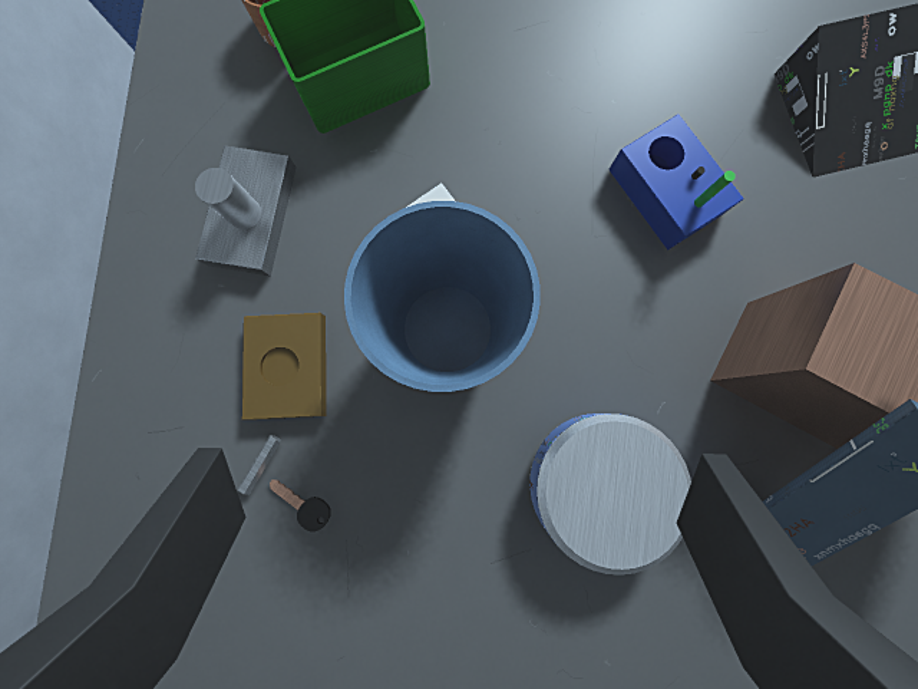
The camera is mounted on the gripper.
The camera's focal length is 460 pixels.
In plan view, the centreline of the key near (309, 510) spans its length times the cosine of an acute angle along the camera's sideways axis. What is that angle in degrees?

36°

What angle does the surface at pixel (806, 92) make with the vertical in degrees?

0°

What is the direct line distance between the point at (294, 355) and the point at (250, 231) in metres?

0.083 m

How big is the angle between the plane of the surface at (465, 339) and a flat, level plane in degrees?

0°

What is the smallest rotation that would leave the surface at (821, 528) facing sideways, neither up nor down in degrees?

46°

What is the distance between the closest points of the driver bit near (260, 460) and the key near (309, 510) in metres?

0.007 m

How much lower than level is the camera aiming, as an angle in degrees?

82°

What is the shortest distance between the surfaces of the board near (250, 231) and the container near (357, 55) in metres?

0.029 m

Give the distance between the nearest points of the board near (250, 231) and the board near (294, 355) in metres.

0.028 m

